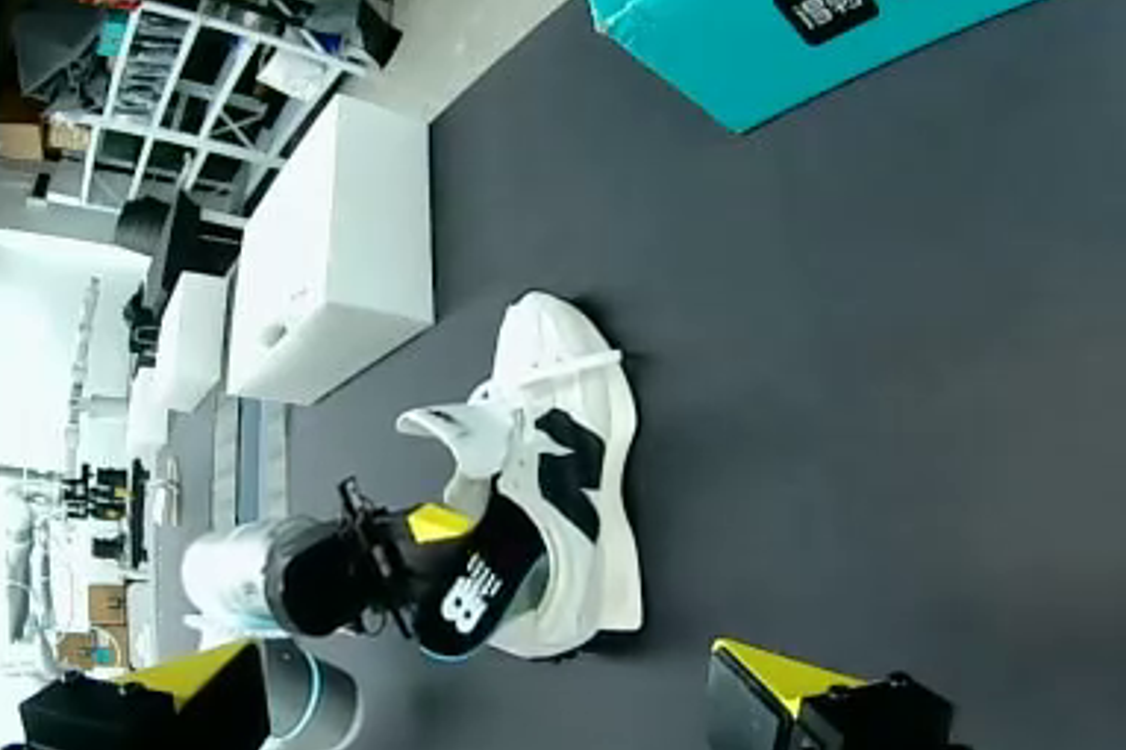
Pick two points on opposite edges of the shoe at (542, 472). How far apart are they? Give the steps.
Real size ≈ 23.2 cm
Edges: (494, 356), (608, 628)
Size in pixels = √((608 − 494)² + (628 − 356)²) = 295 px
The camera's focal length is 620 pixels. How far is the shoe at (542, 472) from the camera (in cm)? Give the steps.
Distance from the camera = focal length × real size ÷ size in pixels = 620 × 23.2 ÷ 295 = 48.8 cm
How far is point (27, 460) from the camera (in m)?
3.642
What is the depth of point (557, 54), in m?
0.578
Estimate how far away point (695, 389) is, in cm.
42.5
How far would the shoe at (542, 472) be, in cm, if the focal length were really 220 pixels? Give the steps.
Distance from the camera = focal length × real size ÷ size in pixels = 220 × 23.2 ÷ 295 = 17.3 cm
